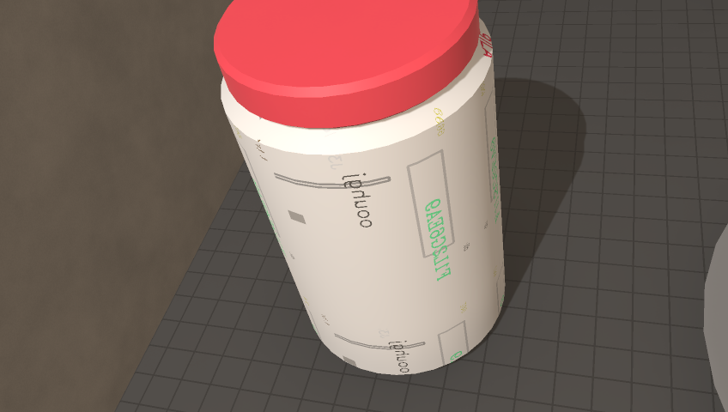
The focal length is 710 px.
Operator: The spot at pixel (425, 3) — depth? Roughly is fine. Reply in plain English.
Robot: 210 millimeters from the camera.
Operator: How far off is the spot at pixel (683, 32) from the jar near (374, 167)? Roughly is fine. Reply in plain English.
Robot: Just about 298 millimeters.
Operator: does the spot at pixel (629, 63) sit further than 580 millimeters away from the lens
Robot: No.
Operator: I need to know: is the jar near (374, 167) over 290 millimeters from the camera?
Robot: No.
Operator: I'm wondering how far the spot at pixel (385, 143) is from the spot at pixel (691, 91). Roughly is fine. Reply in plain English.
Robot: 255 millimeters or so.
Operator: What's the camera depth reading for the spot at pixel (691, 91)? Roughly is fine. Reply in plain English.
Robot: About 383 millimeters from the camera.
